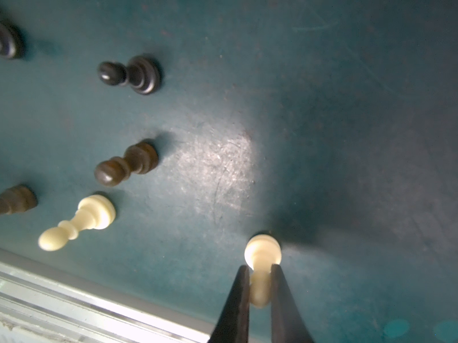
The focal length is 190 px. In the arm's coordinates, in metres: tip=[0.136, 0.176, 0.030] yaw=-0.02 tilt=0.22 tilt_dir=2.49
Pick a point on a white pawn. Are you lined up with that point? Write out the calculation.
White pawn: at (95, 215)
Going straight down, the gripper lands at: (254, 278)
Gap right in the picture ≈ -0.100 m
Gap up in the picture ≈ 0.015 m
Picture right, in the arm's axes = (cos(yaw), sin(yaw)) = (cos(-0.02), sin(-0.02)) = (1.000, -0.020)
Picture up, in the arm's axes = (-sin(yaw), cos(yaw)) = (0.020, 1.000)
Move = gap right × picture right + gap up × picture up = -0.100 × (1.000, -0.020) + 0.015 × (0.020, 1.000) = (-0.100, 0.017) m
New position = tip + move = (0.136, 0.176) + (-0.100, 0.017) = (0.036, 0.193) m
Length of the move = √((-0.100)² + 0.017²) = 0.101 m
Lined up (within 0.02 m)? 0.101 ≥ 0.02, so no
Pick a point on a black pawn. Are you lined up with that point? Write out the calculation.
Black pawn: at (140, 74)
Going straight down, the gripper lands at: (254, 278)
Gap right in the picture ≈ -0.054 m
Gap up in the picture ≈ 0.088 m
Picture right, in the arm's axes = (cos(yaw), sin(yaw)) = (cos(-0.02), sin(-0.02)) = (1.000, -0.020)
Picture up, in the arm's axes = (-sin(yaw), cos(yaw)) = (0.020, 1.000)
Move = gap right × picture right + gap up × picture up = -0.054 × (1.000, -0.020) + 0.088 × (0.020, 1.000) = (-0.052, 0.089) m
New position = tip + move = (0.136, 0.176) + (-0.052, 0.089) = (0.084, 0.265) m
Length of the move = √((-0.052)² + 0.089²) = 0.103 m
Lined up (within 0.02 m)? 0.103 ≥ 0.02, so no
